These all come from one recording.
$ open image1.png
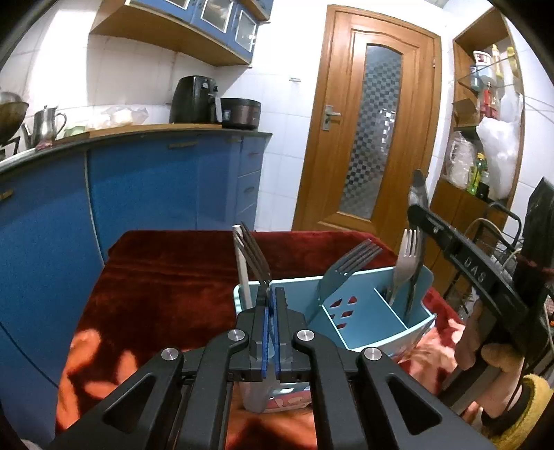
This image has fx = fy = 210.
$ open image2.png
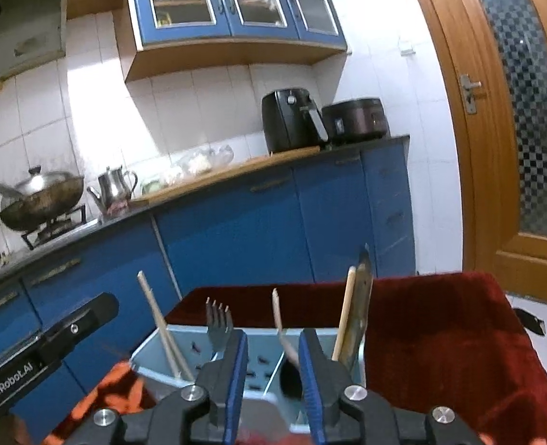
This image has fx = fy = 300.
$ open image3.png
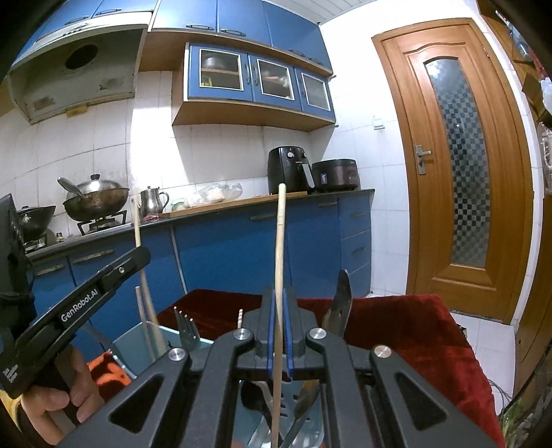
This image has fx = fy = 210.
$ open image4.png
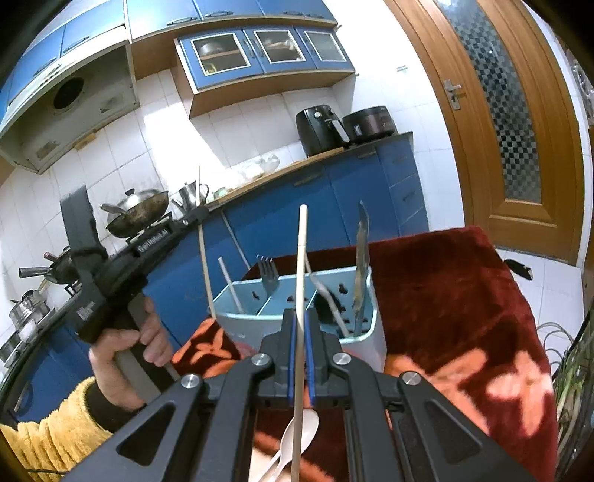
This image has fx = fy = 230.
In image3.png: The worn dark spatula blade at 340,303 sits 10.8 centimeters from the camera.
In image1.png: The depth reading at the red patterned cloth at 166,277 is 27.0 centimeters.
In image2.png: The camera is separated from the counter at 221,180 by 77.5 centimeters.
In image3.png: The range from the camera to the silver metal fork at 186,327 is 14.2 centimeters.
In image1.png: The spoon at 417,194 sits 16.6 centimeters from the camera.
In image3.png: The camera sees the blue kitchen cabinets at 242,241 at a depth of 78.0 centimeters.
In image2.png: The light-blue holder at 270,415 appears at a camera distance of 15.5 centimeters.
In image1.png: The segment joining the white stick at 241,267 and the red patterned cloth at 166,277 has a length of 20.0 centimeters.
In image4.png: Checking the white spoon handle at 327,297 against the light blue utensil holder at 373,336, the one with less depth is the light blue utensil holder.
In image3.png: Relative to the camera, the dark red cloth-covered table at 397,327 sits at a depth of 26.5 centimeters.
